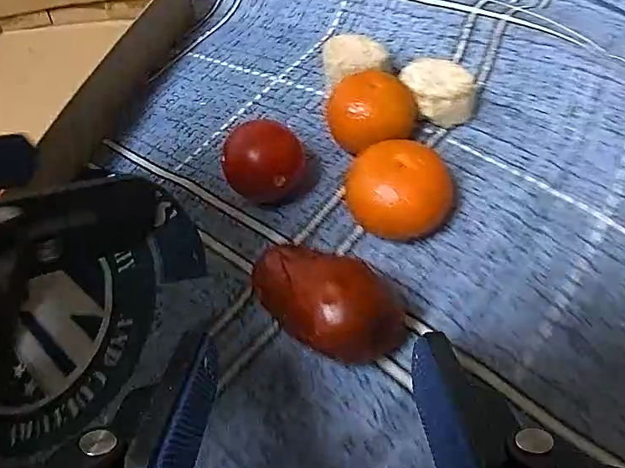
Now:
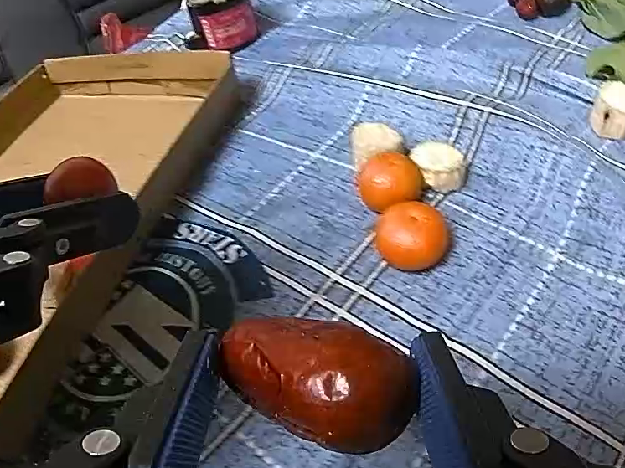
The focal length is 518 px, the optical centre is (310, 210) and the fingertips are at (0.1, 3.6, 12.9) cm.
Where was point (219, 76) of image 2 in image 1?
out of view
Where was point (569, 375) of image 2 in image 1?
[621, 404]
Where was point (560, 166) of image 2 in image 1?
[606, 93]
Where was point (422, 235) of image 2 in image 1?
[413, 188]
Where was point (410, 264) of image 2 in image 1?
[397, 231]
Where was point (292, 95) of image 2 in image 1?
[255, 7]
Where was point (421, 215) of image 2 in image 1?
[412, 159]
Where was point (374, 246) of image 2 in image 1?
[346, 203]
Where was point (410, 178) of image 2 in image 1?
[399, 106]
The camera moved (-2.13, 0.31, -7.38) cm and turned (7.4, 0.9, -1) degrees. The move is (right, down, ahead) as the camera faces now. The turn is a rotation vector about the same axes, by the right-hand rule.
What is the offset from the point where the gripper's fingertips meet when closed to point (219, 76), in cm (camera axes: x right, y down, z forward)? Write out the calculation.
In image 1: out of view, so can't triangulate
Depth ≈ 34.1 cm
Right of the camera ≈ -6.2 cm
Down from the camera ≈ -9.2 cm
From the fingertips = (right, down, depth) − fingertips = (-6.2, -9.2, 34.1) − (0.1, 3.6, 12.9) = (-6.3, -12.8, 21.2) cm
Between the fingers? no
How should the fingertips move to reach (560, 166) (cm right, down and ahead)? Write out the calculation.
In image 1: (606, 93)
Lens distortion: too large to triangulate
Depth ≈ 25.2 cm
Right of the camera ≈ 13.3 cm
Down from the camera ≈ -2.4 cm
From the fingertips = (right, down, depth) − fingertips = (13.3, -2.4, 25.2) − (0.1, 3.6, 12.9) = (13.2, -6.0, 12.3) cm
Between the fingers? no
